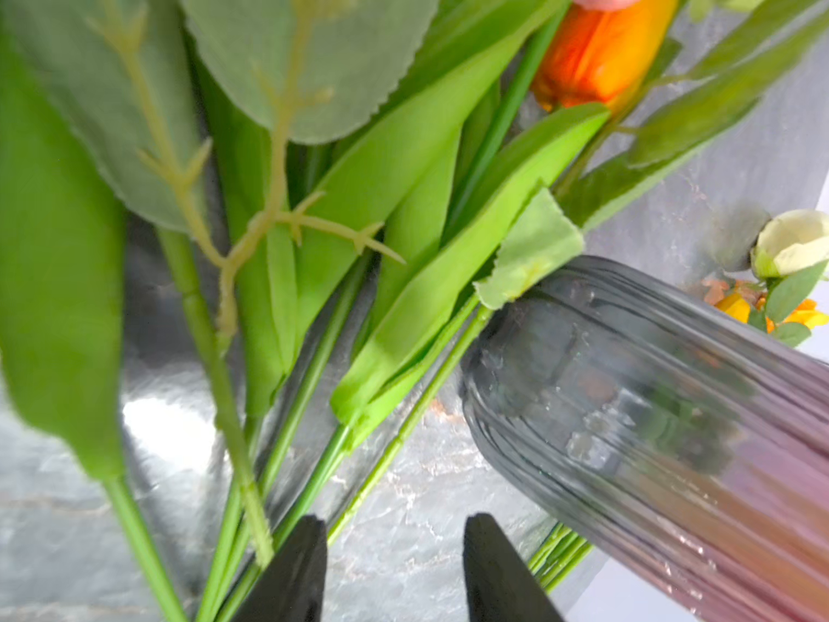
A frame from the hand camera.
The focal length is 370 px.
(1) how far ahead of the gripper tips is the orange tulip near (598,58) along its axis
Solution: 5.4 cm.
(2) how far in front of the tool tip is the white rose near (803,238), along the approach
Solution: 25.4 cm.
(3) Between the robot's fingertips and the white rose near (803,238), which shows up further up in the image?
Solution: The white rose near (803,238).
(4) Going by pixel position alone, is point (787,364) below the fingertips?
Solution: No.
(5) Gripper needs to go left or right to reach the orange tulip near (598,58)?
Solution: Right.
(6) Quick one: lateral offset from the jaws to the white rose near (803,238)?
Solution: Right by 36.0 cm.
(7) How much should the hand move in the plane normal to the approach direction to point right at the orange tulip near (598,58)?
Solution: Right by 5.5 cm, up by 10.3 cm.
